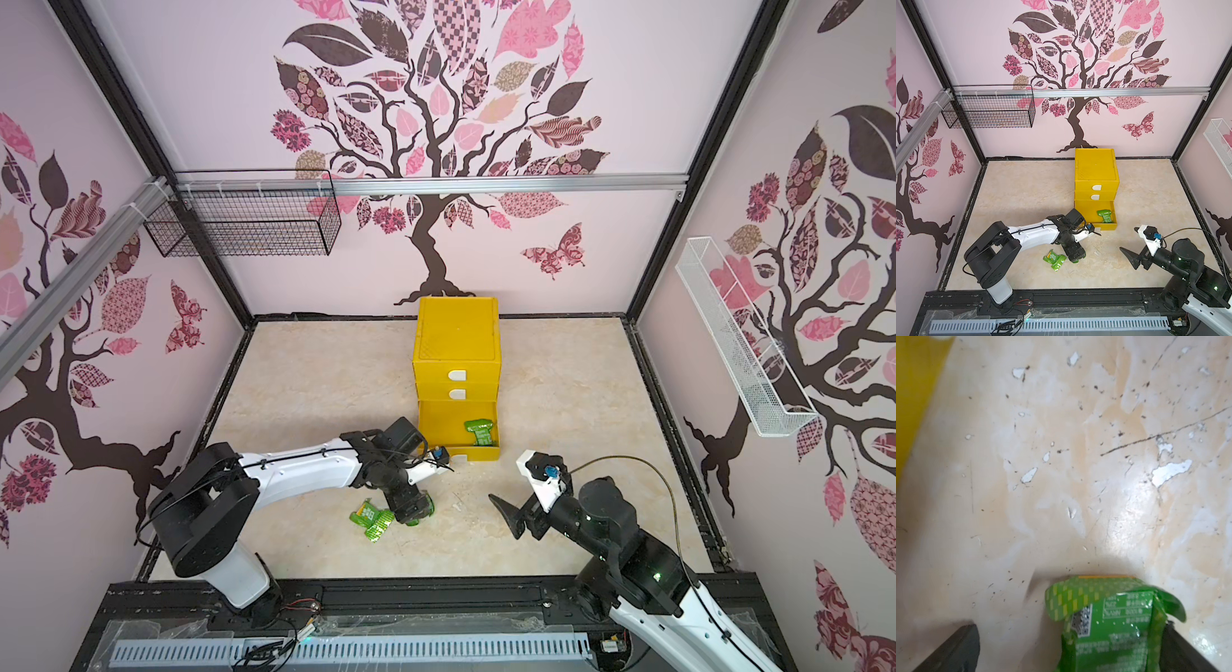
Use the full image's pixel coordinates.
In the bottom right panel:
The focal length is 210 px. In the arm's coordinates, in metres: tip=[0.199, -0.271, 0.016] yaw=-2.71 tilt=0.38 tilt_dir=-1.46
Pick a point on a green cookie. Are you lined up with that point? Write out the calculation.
Green cookie: at (1111, 647)
Going straight down, the gripper lands at: (1062, 637)
Error right in the picture ≈ 0.019 m
Error up in the picture ≈ 0.001 m
Picture right, in the arm's axes = (cos(yaw), sin(yaw)) = (cos(-2.71), sin(-2.71)) = (-0.908, -0.418)
Picture up, in the arm's axes = (-sin(yaw), cos(yaw)) = (0.418, -0.908)
Move = error right * picture right + error up * picture up = 0.019 * (-0.908, -0.418) + 0.001 * (0.418, -0.908) = (-0.017, -0.009) m
Goal = tip + move = (0.199, -0.271) + (-0.017, -0.009) = (0.182, -0.280) m
Distance to move = sqrt((-0.017)^2 + (-0.009)^2) = 0.019 m
Lined up (within 0.02 m)? 0.019 < 0.02, so yes
